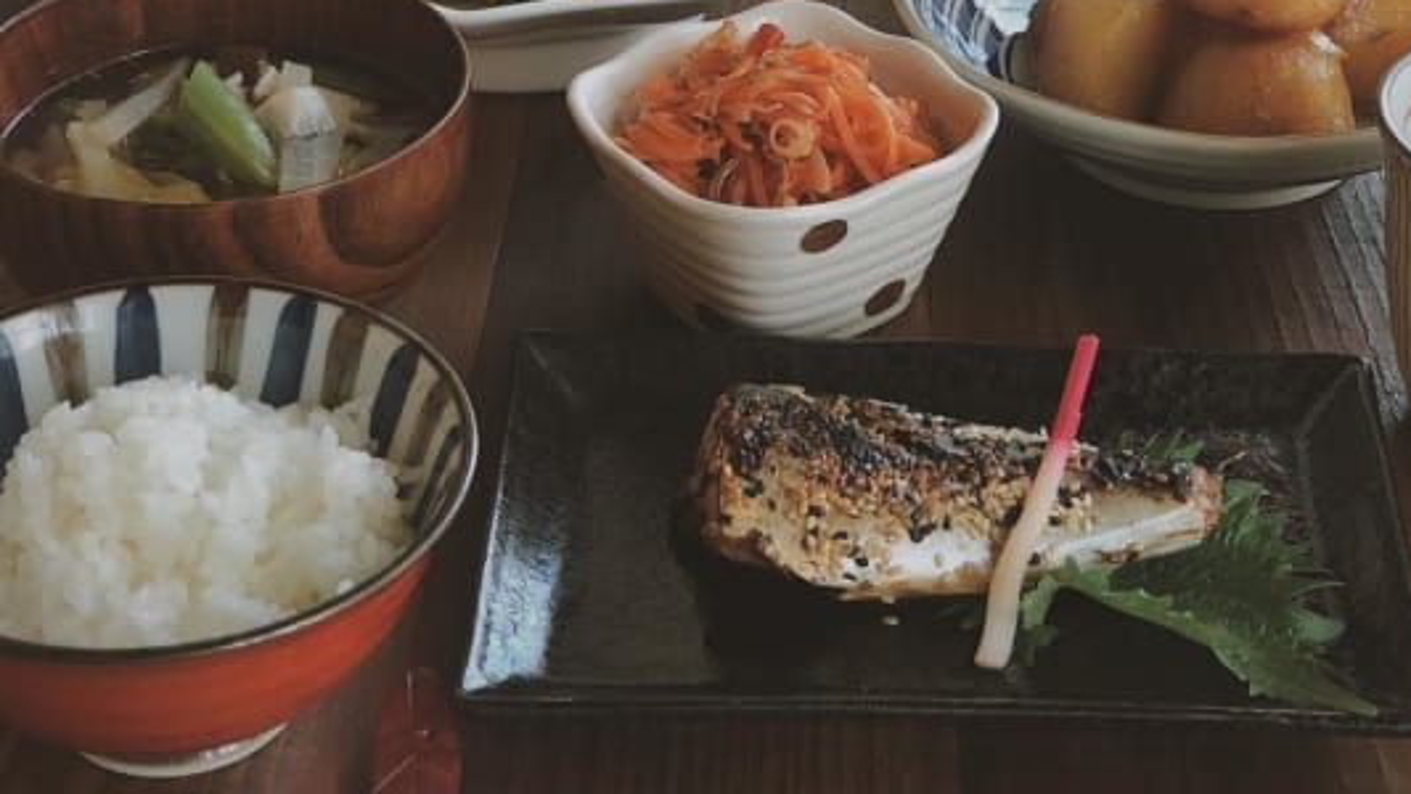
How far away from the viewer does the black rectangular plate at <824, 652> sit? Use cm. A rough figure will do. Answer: 64
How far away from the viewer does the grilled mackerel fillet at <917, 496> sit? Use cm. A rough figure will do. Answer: 65
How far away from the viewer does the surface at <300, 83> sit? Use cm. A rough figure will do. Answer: 74
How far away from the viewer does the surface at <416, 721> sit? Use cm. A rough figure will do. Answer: 63
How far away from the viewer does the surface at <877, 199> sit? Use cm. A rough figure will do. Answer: 70
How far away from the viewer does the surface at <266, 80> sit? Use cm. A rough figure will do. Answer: 74
